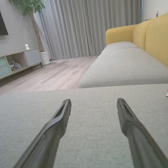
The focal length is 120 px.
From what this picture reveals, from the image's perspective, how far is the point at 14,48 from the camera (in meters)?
2.754

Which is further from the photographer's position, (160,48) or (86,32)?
(86,32)

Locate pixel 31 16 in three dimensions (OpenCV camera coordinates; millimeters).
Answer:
(-1318, -1698, 3107)

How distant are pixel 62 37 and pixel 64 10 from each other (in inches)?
28.74

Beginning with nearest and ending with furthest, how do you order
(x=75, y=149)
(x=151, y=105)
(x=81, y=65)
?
(x=75, y=149), (x=151, y=105), (x=81, y=65)

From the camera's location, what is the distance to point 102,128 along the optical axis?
234mm

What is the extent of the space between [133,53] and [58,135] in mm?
1188

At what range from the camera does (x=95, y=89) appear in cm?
44.6

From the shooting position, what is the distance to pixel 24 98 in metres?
0.478

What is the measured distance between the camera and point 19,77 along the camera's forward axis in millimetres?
2586

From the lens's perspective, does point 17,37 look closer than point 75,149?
No

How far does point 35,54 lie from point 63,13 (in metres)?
1.578

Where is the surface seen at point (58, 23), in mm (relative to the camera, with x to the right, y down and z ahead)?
(-752, -1814, 3671)

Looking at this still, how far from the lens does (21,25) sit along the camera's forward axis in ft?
9.947

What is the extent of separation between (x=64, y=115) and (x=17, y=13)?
3692 mm

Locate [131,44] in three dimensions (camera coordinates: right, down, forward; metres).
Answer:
(0.767, -0.632, 1.845)

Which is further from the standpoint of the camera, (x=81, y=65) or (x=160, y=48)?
(x=81, y=65)

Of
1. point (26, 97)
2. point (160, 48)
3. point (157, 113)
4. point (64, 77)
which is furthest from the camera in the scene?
point (64, 77)

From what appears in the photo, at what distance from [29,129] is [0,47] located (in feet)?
9.160

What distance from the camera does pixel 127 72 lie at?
632 mm

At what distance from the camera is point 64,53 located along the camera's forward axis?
3951mm

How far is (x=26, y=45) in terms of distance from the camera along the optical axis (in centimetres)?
295.5

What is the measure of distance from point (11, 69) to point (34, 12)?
181.1 centimetres
